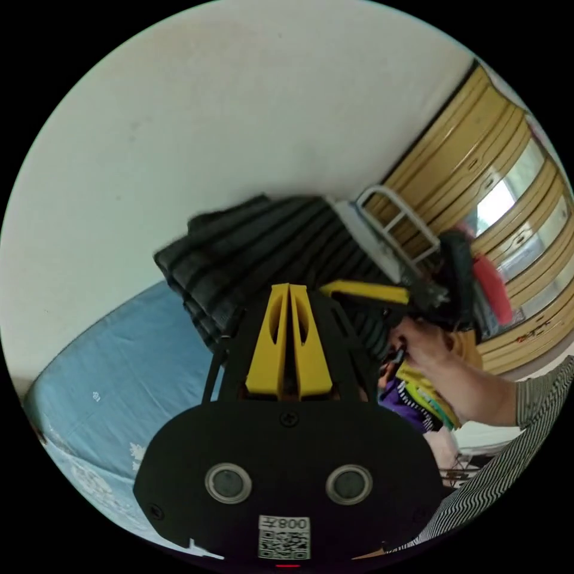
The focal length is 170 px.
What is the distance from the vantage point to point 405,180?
800 millimetres

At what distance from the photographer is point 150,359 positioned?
374mm

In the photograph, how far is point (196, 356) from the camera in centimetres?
42.3

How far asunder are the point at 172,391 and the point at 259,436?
505 mm

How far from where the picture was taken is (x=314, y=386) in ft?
0.204

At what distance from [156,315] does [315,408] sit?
581 mm

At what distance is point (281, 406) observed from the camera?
0.051 metres

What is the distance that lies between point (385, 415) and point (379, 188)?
122.4cm

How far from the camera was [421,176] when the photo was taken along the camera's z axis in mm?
700

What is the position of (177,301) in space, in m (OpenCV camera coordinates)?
(-0.364, 0.031, 0.475)

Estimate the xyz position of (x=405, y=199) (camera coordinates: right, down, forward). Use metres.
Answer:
(0.772, -0.620, 0.864)

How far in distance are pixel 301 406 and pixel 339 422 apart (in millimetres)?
15

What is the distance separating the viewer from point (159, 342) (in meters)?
0.405

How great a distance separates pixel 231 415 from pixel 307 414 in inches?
1.04

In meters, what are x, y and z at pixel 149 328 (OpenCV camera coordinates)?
(-0.440, 0.114, 0.411)

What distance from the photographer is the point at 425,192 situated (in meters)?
0.738

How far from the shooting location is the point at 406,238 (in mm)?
963
